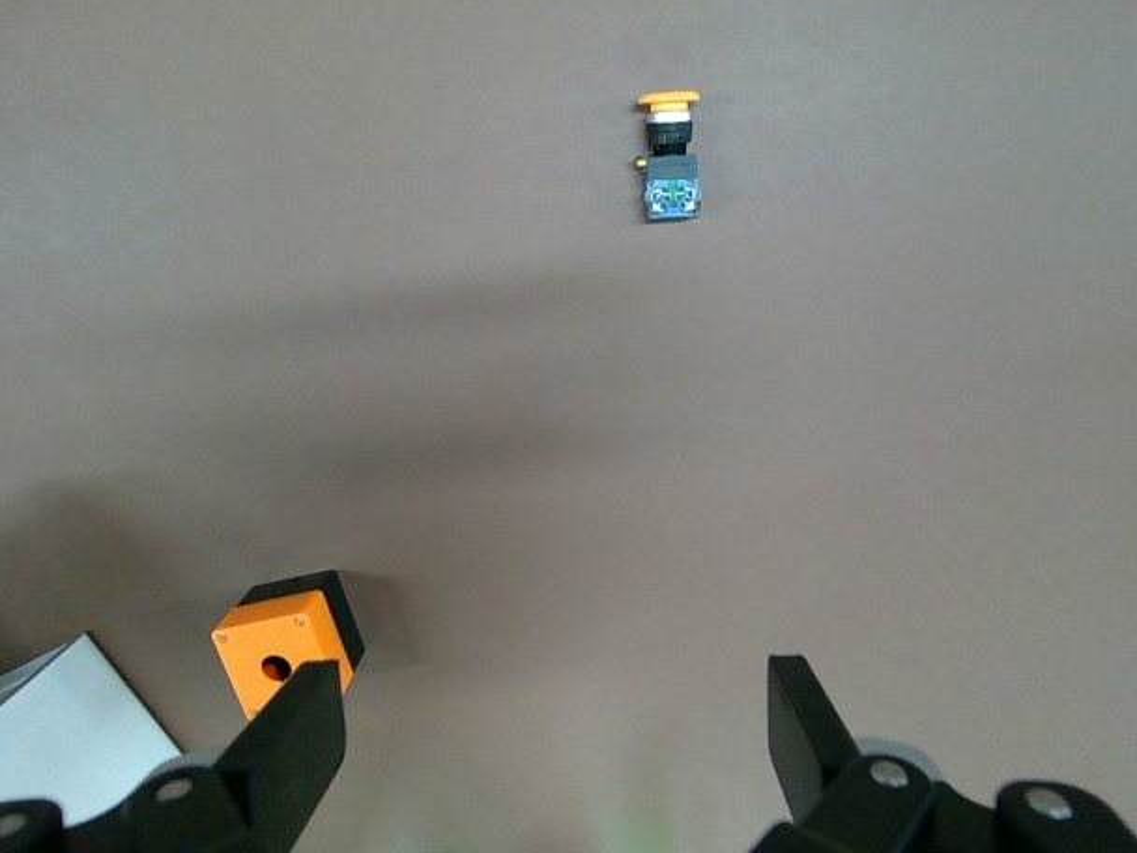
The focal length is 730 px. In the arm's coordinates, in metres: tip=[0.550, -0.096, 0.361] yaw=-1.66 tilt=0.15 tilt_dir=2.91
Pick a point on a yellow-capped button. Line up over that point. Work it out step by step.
Yellow-capped button: pixel (668, 148)
Going straight down, the gripper lands at: (592, 358)
Error right in the image: about 0.051 m
Error up in the image: about 0.139 m
Image right, in the arm's axes = (cos(yaw), sin(yaw)) = (cos(-1.66), sin(-1.66)) = (-0.089, -0.996)
Image up, in the arm's axes = (-sin(yaw), cos(yaw)) = (0.996, -0.089)
Move = error right * image right + error up * image up = 0.051 * (-0.089, -0.996) + 0.139 * (0.996, -0.089) = (0.134, -0.063) m
New position = tip + move = (0.550, -0.096) + (0.134, -0.063) = (0.684, -0.159) m
Length of the move = sqrt(0.134^2 + (-0.063)^2) = 0.148 m
Lined up before the move (within 0.02 m)? 0.148 >= 0.02, so no
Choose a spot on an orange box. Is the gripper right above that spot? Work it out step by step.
Orange box: pixel (285, 646)
Going straight down, the gripper lands at: (592, 358)
Error right in the image: about -0.219 m
Error up in the image: about -0.193 m
Image right, in the arm's axes = (cos(yaw), sin(yaw)) = (cos(-1.66), sin(-1.66)) = (-0.089, -0.996)
Image up, in the arm's axes = (-sin(yaw), cos(yaw)) = (0.996, -0.089)
Move = error right * image right + error up * image up = -0.219 * (-0.089, -0.996) + (-0.193) * (0.996, -0.089) = (-0.173, 0.235) m
New position = tip + move = (0.550, -0.096) + (-0.173, 0.235) = (0.377, 0.139) m
Length of the move = sqrt((-0.173)^2 + 0.235^2) = 0.292 m
Lined up (within 0.02 m)? 0.292 >= 0.02, so no
